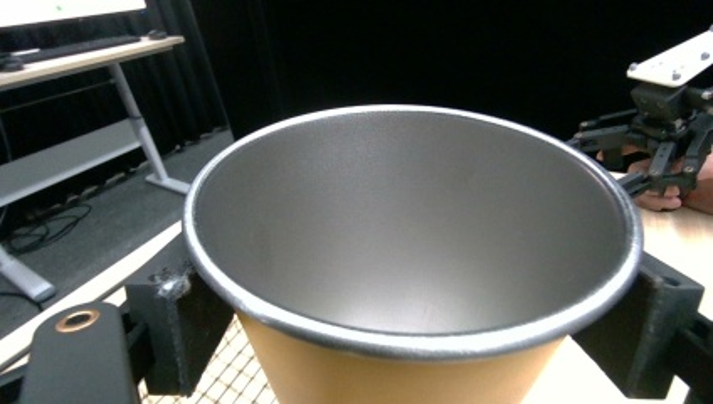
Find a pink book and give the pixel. Can't see any pink book
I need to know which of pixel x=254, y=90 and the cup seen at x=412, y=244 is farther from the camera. Pixel x=254, y=90
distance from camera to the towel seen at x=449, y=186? Not in frame
